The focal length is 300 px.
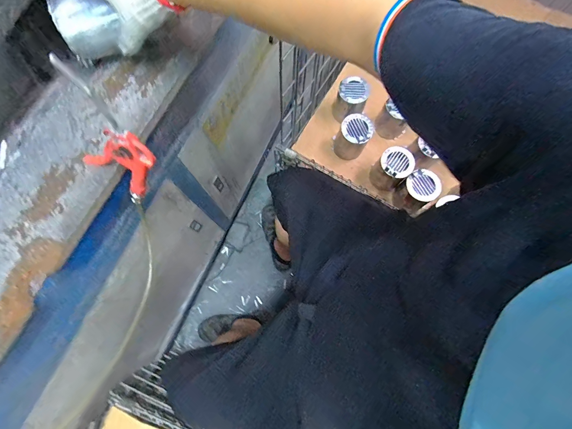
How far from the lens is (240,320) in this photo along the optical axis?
3.459 feet

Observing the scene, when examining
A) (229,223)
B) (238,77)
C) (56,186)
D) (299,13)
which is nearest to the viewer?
(299,13)

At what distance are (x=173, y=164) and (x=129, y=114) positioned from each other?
0.496ft

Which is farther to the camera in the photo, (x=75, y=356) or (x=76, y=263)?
(x=75, y=356)

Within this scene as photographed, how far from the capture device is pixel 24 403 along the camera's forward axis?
0.44 metres

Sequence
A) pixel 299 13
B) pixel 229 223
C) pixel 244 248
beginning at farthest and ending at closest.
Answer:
1. pixel 244 248
2. pixel 229 223
3. pixel 299 13

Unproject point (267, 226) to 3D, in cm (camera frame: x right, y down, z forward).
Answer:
(-7.4, 4.8, 116.6)

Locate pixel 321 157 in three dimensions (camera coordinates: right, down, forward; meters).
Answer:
(0.109, -0.174, 0.913)

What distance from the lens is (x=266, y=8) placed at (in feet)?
1.03

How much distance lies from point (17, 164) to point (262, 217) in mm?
839

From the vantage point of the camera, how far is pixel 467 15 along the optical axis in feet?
0.82

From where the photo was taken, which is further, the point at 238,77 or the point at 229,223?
the point at 229,223

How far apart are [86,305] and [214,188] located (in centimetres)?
42.3

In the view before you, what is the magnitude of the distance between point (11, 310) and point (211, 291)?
0.83m

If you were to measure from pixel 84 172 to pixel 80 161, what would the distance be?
0.066 feet

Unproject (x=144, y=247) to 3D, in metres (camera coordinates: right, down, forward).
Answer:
(-0.283, 0.066, 0.594)

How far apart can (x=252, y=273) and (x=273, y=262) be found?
9.7cm

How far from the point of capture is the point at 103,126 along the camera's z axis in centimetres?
43.4

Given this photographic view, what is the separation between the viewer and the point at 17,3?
13.98 inches

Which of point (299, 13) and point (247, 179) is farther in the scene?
point (247, 179)

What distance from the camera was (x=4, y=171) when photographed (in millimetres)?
440

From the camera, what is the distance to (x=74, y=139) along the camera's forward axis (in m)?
0.44

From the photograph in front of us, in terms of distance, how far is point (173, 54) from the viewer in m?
0.46
